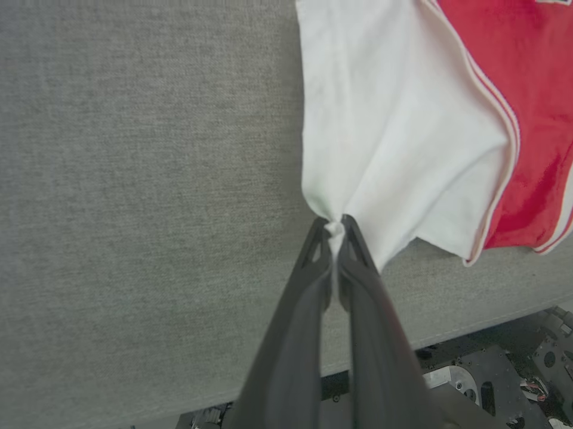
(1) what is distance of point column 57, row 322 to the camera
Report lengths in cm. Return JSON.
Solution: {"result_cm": 13.2}
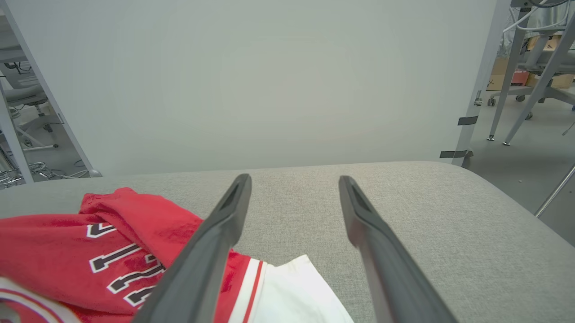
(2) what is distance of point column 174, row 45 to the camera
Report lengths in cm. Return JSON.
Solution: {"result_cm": 53.0}
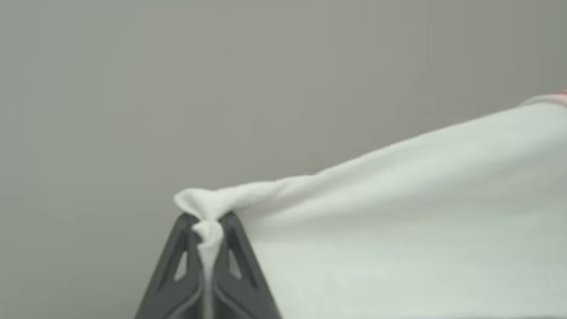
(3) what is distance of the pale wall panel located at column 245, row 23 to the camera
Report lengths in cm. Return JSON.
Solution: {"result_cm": 57.6}
